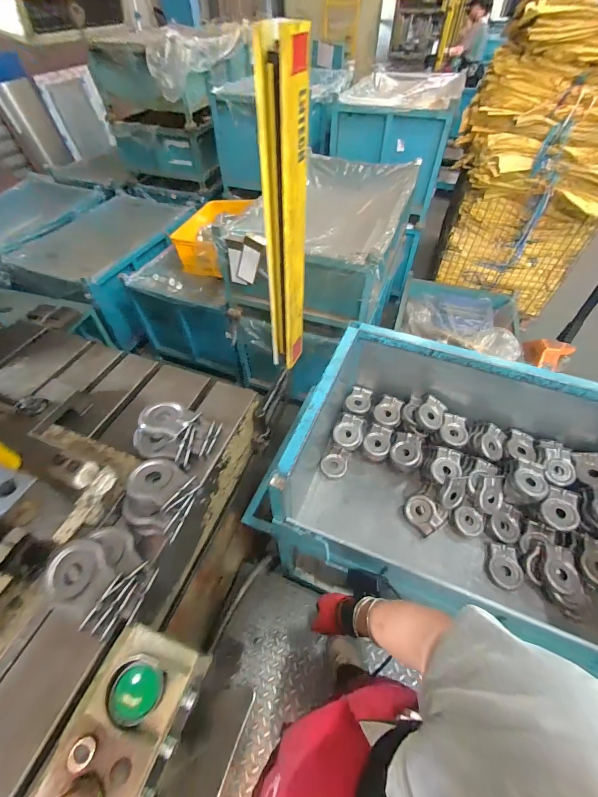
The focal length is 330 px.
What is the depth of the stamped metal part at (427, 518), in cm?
105.1
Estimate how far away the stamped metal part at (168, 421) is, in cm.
69.5
